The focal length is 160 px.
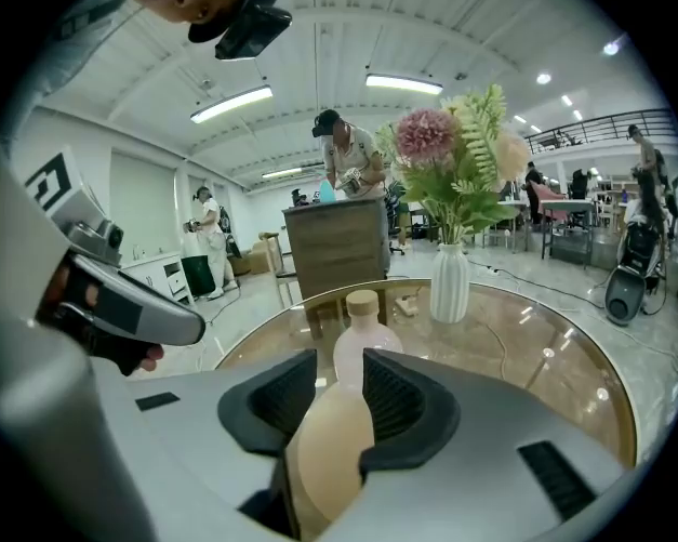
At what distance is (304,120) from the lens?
2.151 metres

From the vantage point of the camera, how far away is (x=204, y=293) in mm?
2222

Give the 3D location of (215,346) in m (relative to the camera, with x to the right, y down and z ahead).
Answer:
(-0.887, 0.550, 0.955)

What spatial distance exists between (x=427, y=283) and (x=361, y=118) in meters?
3.678

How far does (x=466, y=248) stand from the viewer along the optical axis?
7.757 ft

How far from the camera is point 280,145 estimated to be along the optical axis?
9.973 ft

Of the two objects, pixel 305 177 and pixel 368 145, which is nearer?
pixel 368 145

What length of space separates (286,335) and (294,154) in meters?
4.666

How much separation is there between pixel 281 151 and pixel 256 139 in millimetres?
890

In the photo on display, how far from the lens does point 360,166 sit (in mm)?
1132

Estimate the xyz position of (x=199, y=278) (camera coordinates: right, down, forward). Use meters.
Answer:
(-2.186, 0.129, 2.105)

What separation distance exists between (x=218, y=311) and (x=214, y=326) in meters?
0.381

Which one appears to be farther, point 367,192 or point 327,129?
point 367,192

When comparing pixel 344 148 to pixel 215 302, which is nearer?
pixel 344 148

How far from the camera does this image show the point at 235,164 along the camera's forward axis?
3.289 metres

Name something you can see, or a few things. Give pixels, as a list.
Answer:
- small pink bottle (362, 339)
- round glass desk (535, 341)

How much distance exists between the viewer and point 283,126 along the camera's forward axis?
7.158 feet

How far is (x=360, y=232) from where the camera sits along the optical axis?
0.781 metres
